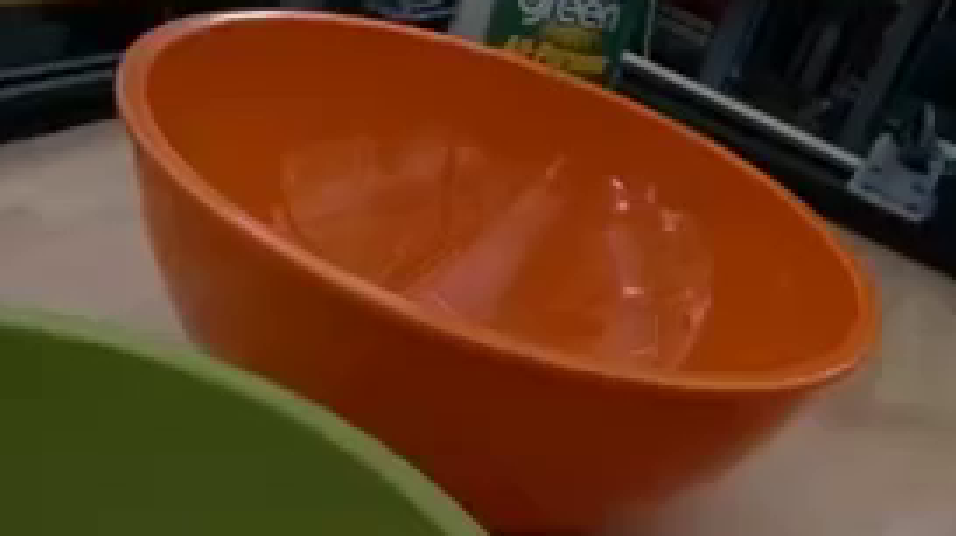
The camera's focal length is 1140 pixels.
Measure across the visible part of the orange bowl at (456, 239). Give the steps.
Real size: about 19.7 cm
Opposite edges: (139, 43), (764, 437)
Size in the image = sqrt((764 - 139)^2 + (437 - 43)^2) = 739 px
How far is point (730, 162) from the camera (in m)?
0.400
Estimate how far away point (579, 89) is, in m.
0.418
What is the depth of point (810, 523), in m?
0.408
